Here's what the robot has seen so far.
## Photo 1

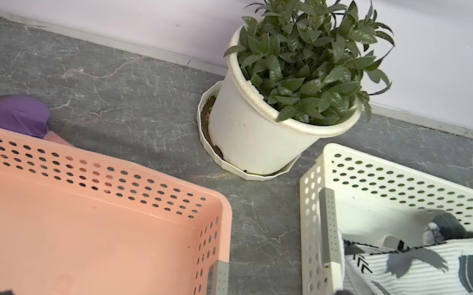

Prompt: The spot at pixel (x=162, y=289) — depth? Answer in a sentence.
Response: The spot at pixel (x=162, y=289) lies at roughly 13.9 in from the camera.

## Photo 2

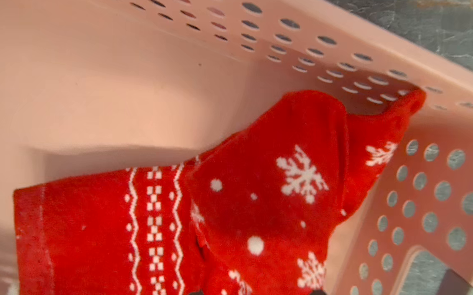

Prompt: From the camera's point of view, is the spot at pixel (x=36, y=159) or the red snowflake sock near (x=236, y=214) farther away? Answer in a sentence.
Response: Between the red snowflake sock near (x=236, y=214) and the spot at pixel (x=36, y=159), the object deeper in the scene is the spot at pixel (x=36, y=159).

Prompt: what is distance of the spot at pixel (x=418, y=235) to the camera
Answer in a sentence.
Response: Looking through the camera, the spot at pixel (x=418, y=235) is about 5.2 in away.

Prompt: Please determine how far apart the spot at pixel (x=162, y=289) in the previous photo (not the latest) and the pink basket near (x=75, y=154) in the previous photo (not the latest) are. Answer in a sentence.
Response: The Euclidean distance from the spot at pixel (x=162, y=289) in the previous photo (not the latest) to the pink basket near (x=75, y=154) in the previous photo (not the latest) measures 6.7 in.

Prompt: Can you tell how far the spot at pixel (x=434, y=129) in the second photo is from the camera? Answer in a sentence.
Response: From where the picture was taken, the spot at pixel (x=434, y=129) in the second photo is about 5.5 in away.

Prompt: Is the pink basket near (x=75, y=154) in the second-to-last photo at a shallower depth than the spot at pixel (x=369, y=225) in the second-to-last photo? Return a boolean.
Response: true

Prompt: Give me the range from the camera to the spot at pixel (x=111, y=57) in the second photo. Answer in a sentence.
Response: By my estimate, the spot at pixel (x=111, y=57) in the second photo is 6.8 in from the camera.

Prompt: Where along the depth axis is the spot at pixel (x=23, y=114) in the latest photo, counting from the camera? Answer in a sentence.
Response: The distance from the camera to the spot at pixel (x=23, y=114) in the latest photo is 7.1 in.

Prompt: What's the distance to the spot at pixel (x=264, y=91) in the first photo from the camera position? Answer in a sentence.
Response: Seen from the camera, the spot at pixel (x=264, y=91) in the first photo lies at a depth of 14.4 in.

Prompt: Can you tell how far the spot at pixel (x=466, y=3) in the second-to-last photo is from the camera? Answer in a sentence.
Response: In camera coordinates, the spot at pixel (x=466, y=3) in the second-to-last photo has a depth of 20.7 in.

